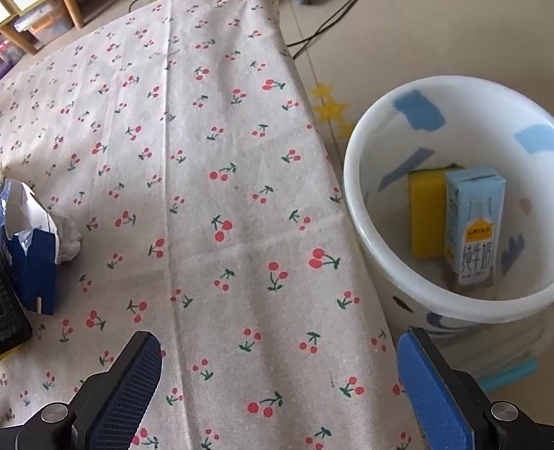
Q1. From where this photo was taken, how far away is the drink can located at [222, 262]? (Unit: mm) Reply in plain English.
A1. I can't see the drink can here.

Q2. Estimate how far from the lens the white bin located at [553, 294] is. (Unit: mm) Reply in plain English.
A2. In camera coordinates, the white bin located at [553, 294] has a depth of 178 millimetres.

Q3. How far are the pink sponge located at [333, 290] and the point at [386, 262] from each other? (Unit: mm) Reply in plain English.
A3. The camera can't see the pink sponge from here.

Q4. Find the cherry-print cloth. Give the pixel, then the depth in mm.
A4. [218, 171], 252 millimetres

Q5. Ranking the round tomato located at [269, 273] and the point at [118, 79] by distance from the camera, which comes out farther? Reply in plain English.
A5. I don't see any round tomato in this image.

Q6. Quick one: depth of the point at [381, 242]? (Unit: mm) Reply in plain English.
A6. Looking through the camera, the point at [381, 242] is about 209 millimetres away.

